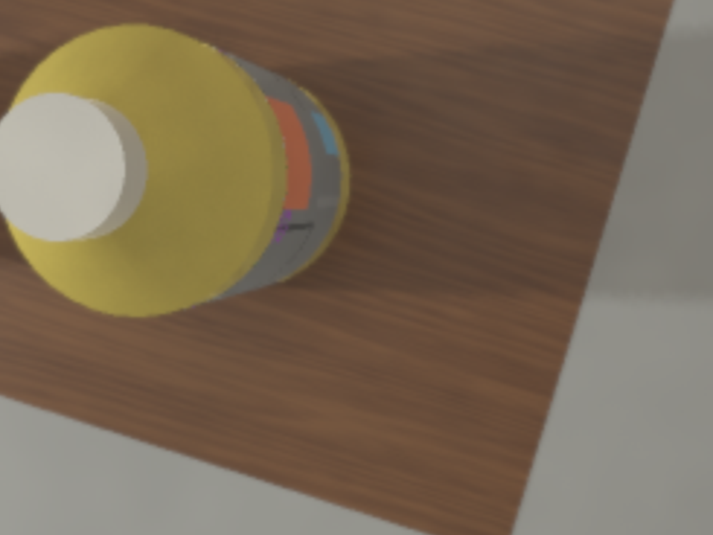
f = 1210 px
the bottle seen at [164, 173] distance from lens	0.261 m
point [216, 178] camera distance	0.271 m
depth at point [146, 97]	0.265 m
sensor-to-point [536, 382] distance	0.374 m
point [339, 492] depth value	0.387 m
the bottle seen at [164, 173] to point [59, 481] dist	0.180 m
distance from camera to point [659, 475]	0.370 m
